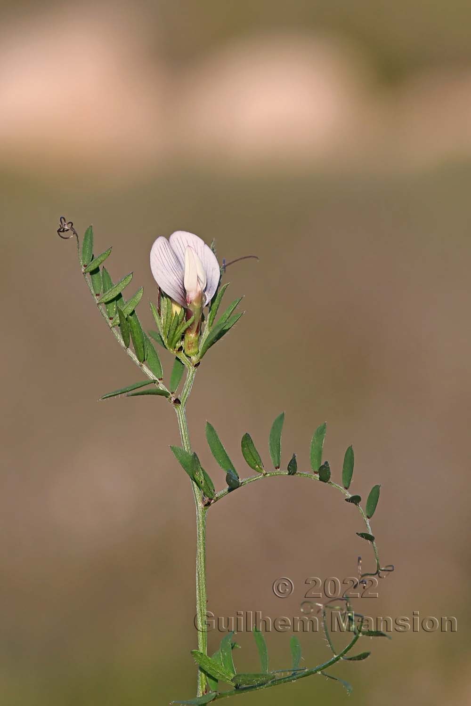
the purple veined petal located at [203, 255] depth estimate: 21.2cm.
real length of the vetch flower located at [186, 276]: 2.5cm.
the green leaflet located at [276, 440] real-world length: 1.2cm.
